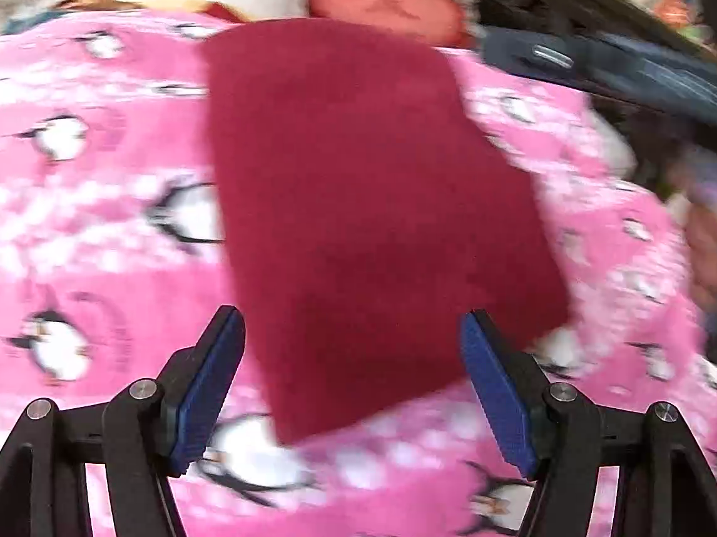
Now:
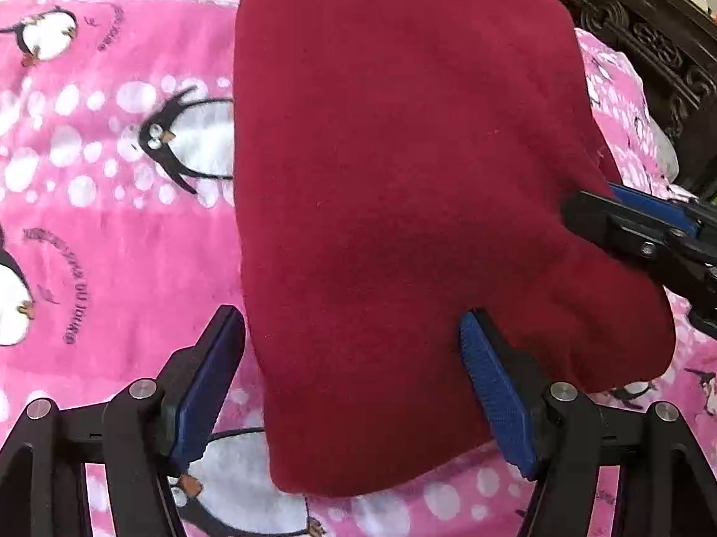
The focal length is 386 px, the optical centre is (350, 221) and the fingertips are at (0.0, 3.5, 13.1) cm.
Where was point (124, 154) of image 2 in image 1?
[141, 230]
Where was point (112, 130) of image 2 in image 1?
[129, 214]
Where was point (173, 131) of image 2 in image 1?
[175, 210]
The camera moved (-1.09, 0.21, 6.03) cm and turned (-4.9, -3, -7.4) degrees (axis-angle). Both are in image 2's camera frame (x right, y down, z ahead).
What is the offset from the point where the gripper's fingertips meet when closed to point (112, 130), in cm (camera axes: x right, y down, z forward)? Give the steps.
In image 1: (129, 214)
Lens distortion: too large to triangulate
Depth ≈ 14.2 cm
Right of the camera ≈ -10.4 cm
Down from the camera ≈ -4.0 cm
Offset = (right, down, depth) − fingertips = (-10.4, -4.0, 14.2) − (0.0, 3.5, 13.1) = (-10.4, -7.5, 1.1) cm
Is that point where the fingertips would close? no
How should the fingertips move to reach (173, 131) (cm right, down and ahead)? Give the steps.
In image 1: (175, 210)
Lens distortion: significant, but it mostly cancels in the depth
With the camera's turn undone = (175, 210) rotated by (4.9, 3, 7.4) degrees = (202, 157)
Shift in x = 202 − 173 = 29 px
Pixels from centre = 202 − 350 = -148 px
Depth = (focal length × move right − pixels from centre × move ahead) ÷ shift = (386 × (-1.09) − (-148) × 6.03) ÷ 29 = (-420.74 − (-892.44)) ÷ 29 = 471.7 ÷ 29 = 16.3 cm
Right of the camera ≈ -8.3 cm
Down from the camera ≈ -4.2 cm
Offset = (right, down, depth) − fingertips = (-8.3, -4.2, 16.3) − (0.0, 3.5, 13.1) = (-8.3, -7.7, 3.2) cm
Is that point where the fingertips would close? no
